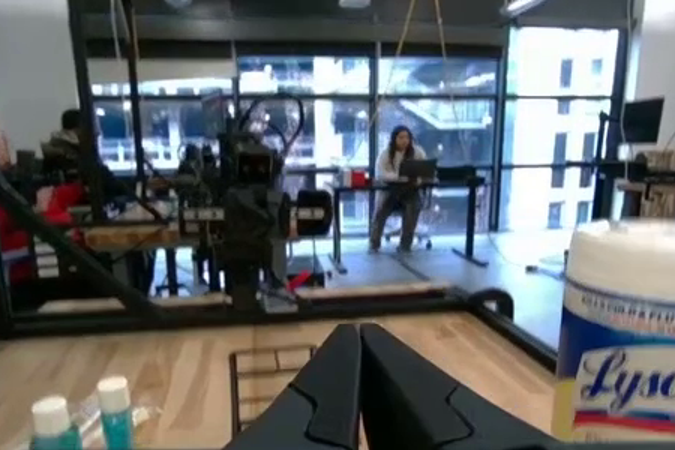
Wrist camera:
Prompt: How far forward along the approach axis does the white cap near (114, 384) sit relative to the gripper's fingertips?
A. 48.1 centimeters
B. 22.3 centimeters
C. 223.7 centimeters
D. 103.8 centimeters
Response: B. 22.3 centimeters

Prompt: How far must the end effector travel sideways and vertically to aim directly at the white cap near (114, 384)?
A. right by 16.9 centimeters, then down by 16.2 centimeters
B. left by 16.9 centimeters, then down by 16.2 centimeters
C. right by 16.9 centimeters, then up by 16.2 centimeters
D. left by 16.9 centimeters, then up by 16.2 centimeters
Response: B. left by 16.9 centimeters, then down by 16.2 centimeters

